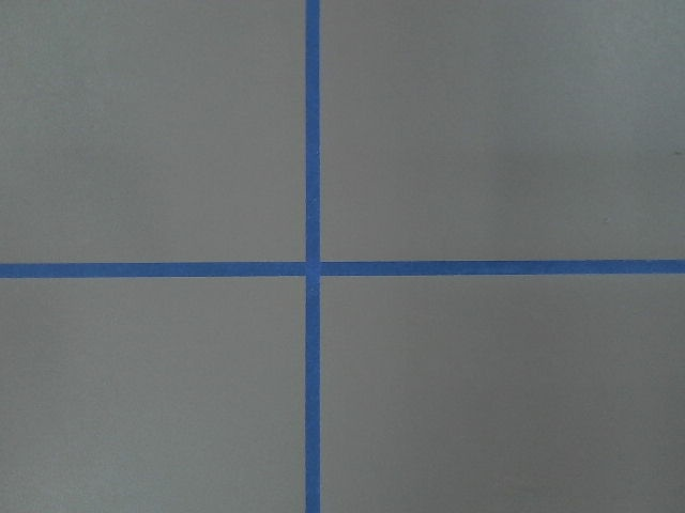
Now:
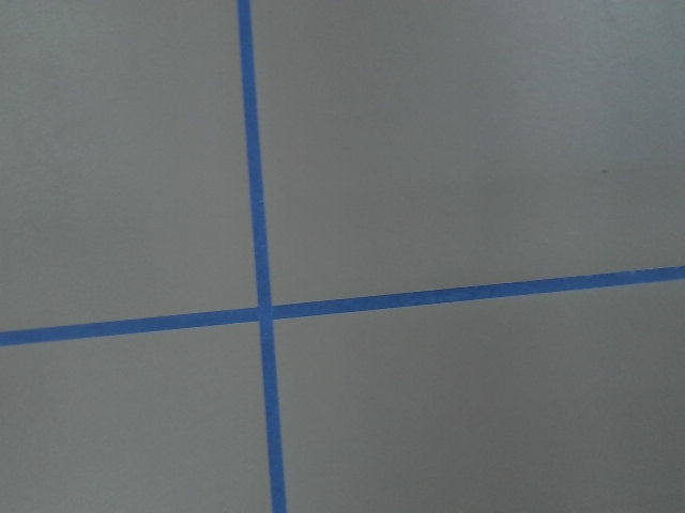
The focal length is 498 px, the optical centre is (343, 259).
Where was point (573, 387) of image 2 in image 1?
[620, 372]
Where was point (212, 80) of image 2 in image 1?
[276, 19]
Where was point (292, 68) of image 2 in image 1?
[361, 14]
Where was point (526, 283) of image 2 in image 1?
[583, 262]
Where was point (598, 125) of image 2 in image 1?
[677, 103]
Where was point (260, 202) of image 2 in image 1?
[316, 153]
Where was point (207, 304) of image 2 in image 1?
[254, 253]
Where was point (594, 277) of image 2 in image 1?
[655, 262]
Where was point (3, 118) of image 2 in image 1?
[55, 41]
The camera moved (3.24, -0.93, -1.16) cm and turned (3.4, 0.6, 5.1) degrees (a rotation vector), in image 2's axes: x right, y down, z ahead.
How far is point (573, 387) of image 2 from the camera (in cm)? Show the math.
Match in image 1: (620, 372)
Lens distortion: small
Corrected for the turn = (620, 372) rotated by (-3.4, -0.6, -5.1) degrees = (627, 377)
Parallax in x = 627 − 573 = 54 px
Pixels from centre = 627 − 343 = 284 px
Depth = (focal length × move right − pixels from centre × move ahead) / parallax = (498 × 3.24 − 284 × (-1.16)) / 54 = (1613.52 − (-329.44)) / 54 = 1942.96 / 54 = 36.0 cm
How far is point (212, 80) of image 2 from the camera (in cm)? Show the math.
Match in image 1: (276, 19)
Lens distortion: small
Corrected for the turn = (276, 19) rotated by (-3.4, -0.6, -5.1) degrees = (253, 61)
Parallax in x = 253 − 212 = 41 px
Pixels from centre = 253 − 343 = -90 px
Depth = (focal length × move right − pixels from centre × move ahead) / parallax = (498 × 3.24 − (-90) × (-1.16)) / 41 = (1613.52 − 104.4) / 41 = 1509.12 / 41 = 36.8 cm
